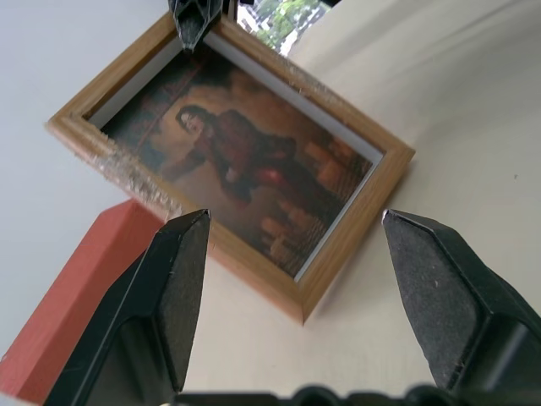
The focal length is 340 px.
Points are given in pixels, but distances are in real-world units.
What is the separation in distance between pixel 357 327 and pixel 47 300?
35.2cm

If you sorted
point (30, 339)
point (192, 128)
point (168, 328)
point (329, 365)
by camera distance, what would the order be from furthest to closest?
point (30, 339)
point (192, 128)
point (329, 365)
point (168, 328)

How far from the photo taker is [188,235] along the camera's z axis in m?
0.082

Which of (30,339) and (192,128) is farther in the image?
(30,339)

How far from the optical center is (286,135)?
0.213m

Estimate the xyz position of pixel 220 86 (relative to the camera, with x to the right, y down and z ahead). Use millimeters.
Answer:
(-32, -75, 216)

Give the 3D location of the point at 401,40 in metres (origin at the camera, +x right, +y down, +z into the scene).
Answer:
(0.122, -0.151, 0.307)

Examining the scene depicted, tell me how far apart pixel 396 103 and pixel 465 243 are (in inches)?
7.62

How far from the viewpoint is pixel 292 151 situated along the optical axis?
8.28 inches

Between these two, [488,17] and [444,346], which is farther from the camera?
[488,17]

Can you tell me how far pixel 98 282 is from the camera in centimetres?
33.0

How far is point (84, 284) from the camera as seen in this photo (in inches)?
12.76

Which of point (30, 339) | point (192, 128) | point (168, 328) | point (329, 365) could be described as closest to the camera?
point (168, 328)

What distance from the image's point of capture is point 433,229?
79 millimetres

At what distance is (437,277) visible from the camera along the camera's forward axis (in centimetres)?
7.4

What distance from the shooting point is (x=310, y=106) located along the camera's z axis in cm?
21.4

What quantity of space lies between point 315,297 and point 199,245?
10.1 centimetres

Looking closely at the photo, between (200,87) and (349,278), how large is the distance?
148mm

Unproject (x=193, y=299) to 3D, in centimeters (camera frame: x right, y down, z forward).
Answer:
(-1.9, 2.4, 8.1)

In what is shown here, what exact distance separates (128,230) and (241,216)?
22.4 cm

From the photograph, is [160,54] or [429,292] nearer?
[429,292]

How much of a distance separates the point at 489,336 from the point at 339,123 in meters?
0.168

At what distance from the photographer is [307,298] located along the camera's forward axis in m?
0.174
